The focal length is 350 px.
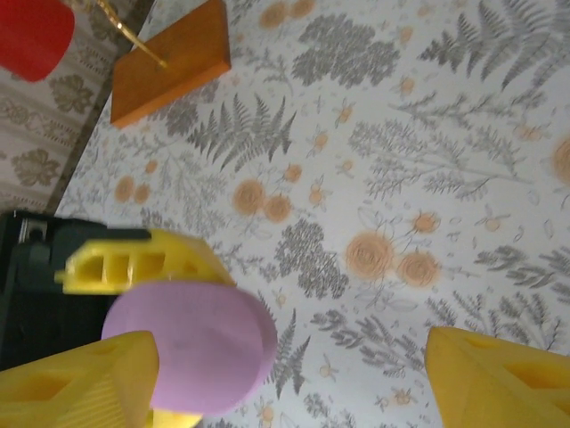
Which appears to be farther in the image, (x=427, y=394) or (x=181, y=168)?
(x=181, y=168)

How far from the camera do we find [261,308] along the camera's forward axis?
0.387 ft

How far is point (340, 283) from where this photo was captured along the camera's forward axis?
306 mm

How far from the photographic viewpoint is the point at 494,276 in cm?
25.3

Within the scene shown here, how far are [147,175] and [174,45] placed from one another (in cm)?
19.0

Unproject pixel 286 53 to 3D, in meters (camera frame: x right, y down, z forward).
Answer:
(-0.002, -0.190, 0.409)

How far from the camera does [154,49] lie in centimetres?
51.4

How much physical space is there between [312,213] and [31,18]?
292 mm

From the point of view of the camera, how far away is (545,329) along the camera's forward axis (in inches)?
9.12

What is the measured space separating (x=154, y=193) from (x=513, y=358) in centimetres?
44.6

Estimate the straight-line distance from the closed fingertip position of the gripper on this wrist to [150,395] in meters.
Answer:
0.04

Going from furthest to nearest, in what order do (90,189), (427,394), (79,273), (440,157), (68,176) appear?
(68,176)
(90,189)
(440,157)
(427,394)
(79,273)

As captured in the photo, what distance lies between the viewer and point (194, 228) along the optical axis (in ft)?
1.33

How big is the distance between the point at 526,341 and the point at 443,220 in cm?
10.0

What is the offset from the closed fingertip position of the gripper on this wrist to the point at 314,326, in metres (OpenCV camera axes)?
(0.023, 0.064, 0.214)

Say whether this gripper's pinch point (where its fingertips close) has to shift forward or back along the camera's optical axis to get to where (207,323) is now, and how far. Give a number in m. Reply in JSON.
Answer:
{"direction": "forward", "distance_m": 0.018}

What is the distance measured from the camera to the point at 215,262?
0.466 feet

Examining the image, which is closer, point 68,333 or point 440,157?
point 68,333

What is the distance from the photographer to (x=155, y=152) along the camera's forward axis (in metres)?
0.48

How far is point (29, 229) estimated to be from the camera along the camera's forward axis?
152 mm

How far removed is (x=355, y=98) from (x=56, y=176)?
557mm

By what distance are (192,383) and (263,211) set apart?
0.863 ft

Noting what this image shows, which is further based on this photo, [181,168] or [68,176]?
[68,176]

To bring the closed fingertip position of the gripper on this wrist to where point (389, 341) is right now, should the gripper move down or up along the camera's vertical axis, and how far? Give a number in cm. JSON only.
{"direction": "down", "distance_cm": 6.6}

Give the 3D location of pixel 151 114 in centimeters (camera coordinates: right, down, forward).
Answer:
(-19.7, -14.4, 50.2)

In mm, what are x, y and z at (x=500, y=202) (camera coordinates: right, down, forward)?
(163, -8, 264)

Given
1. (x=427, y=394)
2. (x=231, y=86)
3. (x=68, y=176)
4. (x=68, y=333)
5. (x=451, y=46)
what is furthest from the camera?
(x=68, y=176)
